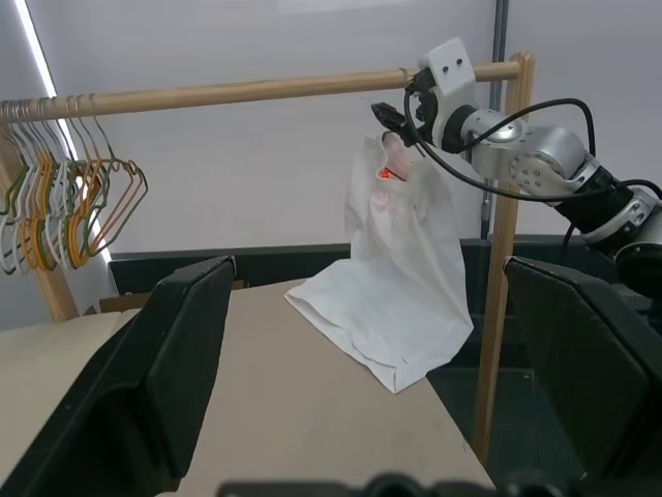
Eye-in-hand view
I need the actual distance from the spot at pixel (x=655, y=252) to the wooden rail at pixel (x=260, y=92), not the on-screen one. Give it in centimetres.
~50.3 cm
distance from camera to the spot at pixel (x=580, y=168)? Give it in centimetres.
~37.2 cm
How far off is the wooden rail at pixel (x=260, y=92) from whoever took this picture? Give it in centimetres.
~58.6 cm
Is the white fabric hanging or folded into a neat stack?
Hanging
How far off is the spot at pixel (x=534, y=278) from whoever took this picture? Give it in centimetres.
~9.2 cm
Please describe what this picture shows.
A robotic arm is positioned beside a white cloth garment hanging from a wooden clothes rack, with a group of colourful hangers at the left and a beige surface below.
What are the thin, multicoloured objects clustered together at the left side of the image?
Clothes hangers
